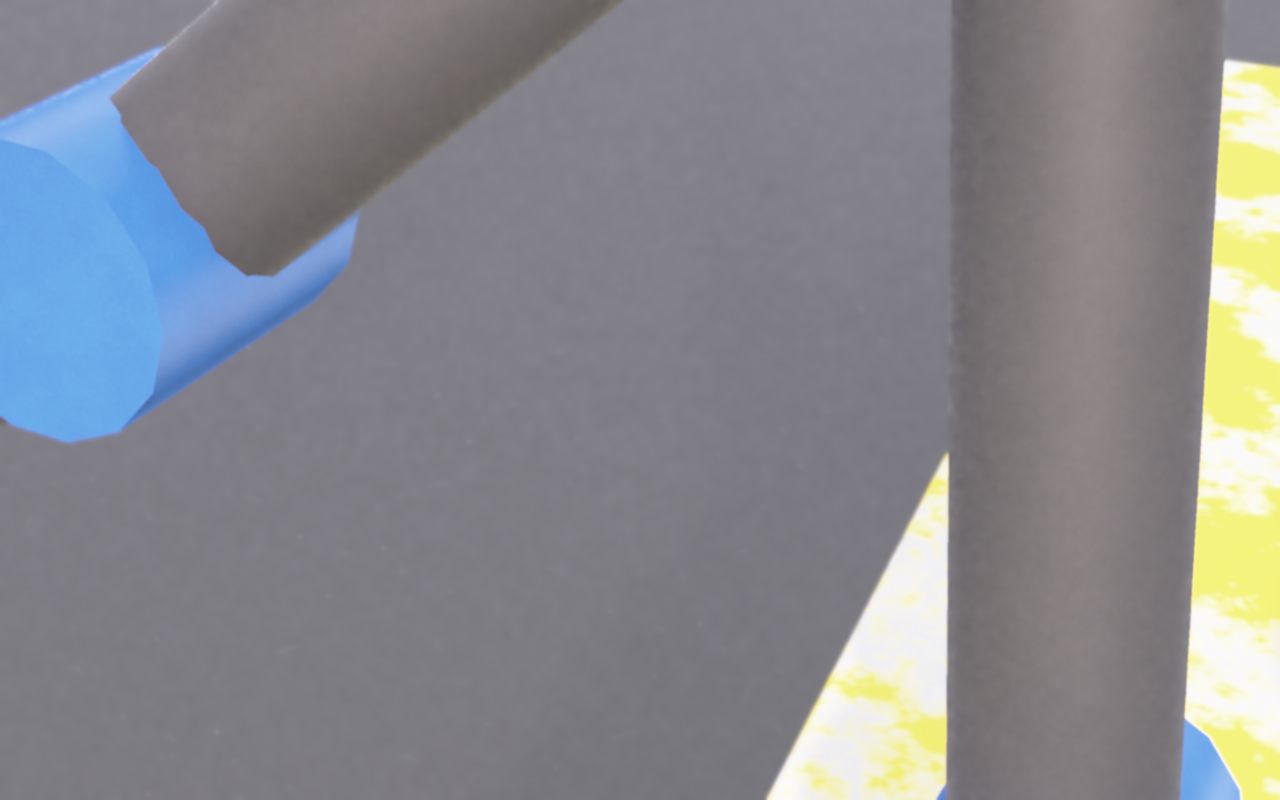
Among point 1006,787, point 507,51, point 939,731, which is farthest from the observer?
point 939,731

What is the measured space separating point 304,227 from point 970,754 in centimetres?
19.5

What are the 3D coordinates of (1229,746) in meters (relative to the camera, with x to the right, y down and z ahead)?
(0.203, 0.119, 0.796)

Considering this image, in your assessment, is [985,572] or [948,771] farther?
[948,771]

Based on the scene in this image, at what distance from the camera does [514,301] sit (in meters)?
3.06

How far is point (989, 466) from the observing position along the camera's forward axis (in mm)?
503

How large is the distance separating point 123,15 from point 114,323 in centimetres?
362.5

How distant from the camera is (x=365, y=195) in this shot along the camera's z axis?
0.52 metres

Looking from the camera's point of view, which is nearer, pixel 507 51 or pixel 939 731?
pixel 507 51

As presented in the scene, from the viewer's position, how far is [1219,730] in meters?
0.80

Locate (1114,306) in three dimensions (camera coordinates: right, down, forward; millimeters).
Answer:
(97, -19, 476)

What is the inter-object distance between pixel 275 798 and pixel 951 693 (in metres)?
1.65

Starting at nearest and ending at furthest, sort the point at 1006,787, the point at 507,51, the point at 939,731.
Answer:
the point at 507,51 → the point at 1006,787 → the point at 939,731

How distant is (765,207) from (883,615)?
254.3cm

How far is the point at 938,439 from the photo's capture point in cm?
277.7

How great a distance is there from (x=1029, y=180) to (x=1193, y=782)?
7.05 inches

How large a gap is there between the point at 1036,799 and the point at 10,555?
81.72 inches

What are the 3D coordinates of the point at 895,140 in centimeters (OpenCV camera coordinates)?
(40.1, -40.7, 363.2)

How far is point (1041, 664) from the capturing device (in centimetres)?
51.5

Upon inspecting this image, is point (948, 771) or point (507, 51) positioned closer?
point (507, 51)

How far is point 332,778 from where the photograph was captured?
7.048ft

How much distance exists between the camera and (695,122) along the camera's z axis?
366.3 cm

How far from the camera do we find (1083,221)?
1.533 feet
